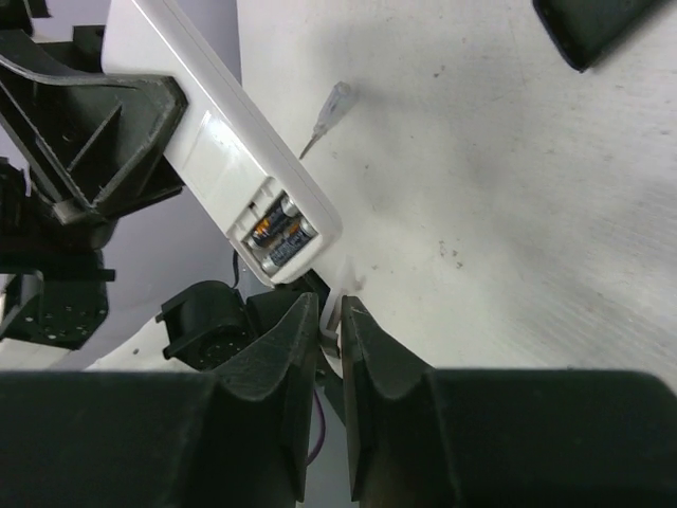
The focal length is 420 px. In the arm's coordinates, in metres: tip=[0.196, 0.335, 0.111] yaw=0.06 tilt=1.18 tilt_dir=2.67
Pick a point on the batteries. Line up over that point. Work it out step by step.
Batteries: pixel (287, 247)
Going straight down, the gripper lands at: (537, 256)
Error right in the image ≈ -0.027 m
Error up in the image ≈ 0.014 m
Image right, in the arm's axes = (cos(yaw), sin(yaw)) = (cos(0.06), sin(0.06)) = (0.998, 0.060)
Image up, in the arm's axes = (-sin(yaw), cos(yaw)) = (-0.060, 0.998)
Move = error right × image right + error up × image up = -0.027 × (0.998, 0.060) + 0.014 × (-0.060, 0.998) = (-0.028, 0.012) m
Goal = tip + move = (0.196, 0.335) + (-0.028, 0.012) = (0.168, 0.347) m
Length of the move = √((-0.028)² + 0.012²) = 0.030 m
Lined up already (within 0.02 m)? 0.030 ≥ 0.02, so no
